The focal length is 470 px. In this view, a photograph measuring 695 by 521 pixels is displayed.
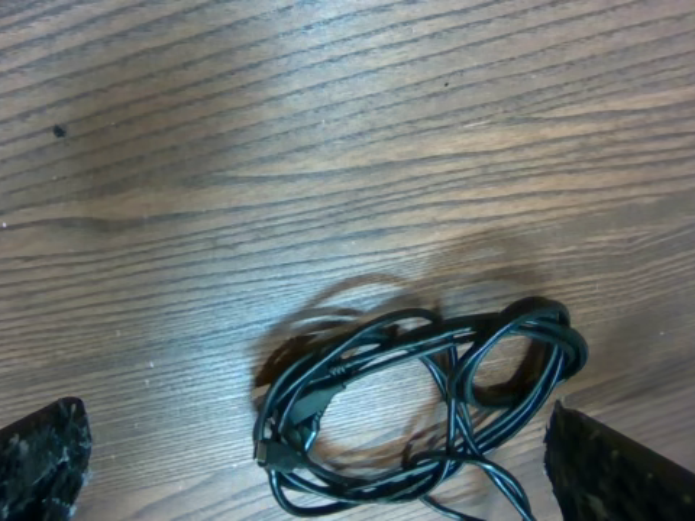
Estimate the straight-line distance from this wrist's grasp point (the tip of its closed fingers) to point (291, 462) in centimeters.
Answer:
17.1

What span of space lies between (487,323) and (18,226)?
21.5 centimetres

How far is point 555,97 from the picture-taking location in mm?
211

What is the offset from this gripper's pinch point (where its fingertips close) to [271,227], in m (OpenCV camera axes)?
(-0.028, -0.048, 0.113)

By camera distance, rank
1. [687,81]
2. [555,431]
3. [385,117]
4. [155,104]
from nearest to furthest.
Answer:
1. [555,431]
2. [155,104]
3. [385,117]
4. [687,81]

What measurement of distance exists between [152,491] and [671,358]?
317 mm

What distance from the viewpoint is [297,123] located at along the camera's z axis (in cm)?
19.2

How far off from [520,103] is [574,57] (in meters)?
0.029

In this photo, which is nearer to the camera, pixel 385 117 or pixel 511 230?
pixel 385 117

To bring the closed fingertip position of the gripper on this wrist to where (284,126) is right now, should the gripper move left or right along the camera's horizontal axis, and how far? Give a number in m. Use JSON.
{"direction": "left", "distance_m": 0.020}

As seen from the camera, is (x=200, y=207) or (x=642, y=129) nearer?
(x=200, y=207)

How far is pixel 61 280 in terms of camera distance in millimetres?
197

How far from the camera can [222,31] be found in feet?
0.565

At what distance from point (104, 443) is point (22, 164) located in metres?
0.145

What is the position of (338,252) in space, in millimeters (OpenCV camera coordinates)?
(-5, -4, 219)

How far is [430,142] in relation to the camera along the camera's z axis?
20.7cm

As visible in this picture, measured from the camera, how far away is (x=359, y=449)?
27.3 centimetres

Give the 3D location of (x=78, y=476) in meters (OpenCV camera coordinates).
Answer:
(-0.053, 0.043, 0.090)

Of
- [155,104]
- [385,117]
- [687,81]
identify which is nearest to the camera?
[155,104]

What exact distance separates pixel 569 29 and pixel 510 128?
0.045m

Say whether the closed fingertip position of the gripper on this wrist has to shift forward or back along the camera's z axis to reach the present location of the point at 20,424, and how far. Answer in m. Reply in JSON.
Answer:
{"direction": "back", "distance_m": 0.020}

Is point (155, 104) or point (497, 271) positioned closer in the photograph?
point (155, 104)

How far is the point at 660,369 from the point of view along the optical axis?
0.298 m

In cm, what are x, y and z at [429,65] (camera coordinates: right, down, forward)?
(3.3, -8.0, 19.3)

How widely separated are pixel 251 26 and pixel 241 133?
40 mm

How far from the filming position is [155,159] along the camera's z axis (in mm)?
186

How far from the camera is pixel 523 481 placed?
315mm
